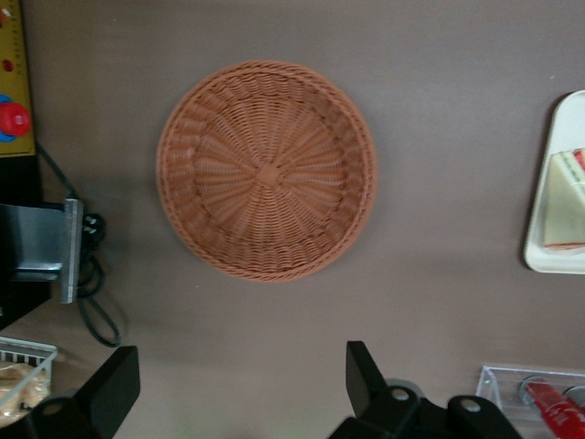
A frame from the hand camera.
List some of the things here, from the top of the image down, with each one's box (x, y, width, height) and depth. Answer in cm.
- round wicker basket: [157, 60, 220, 222], 51.1 cm
- clear plastic tray: [525, 91, 60, 183], 49.6 cm
- metal bracket: [0, 198, 83, 106], 49.1 cm
- white plastic basket: [0, 337, 58, 70], 58.6 cm
- clear plastic tray: [476, 366, 109, 73], 60.8 cm
- red can: [519, 376, 66, 63], 52.5 cm

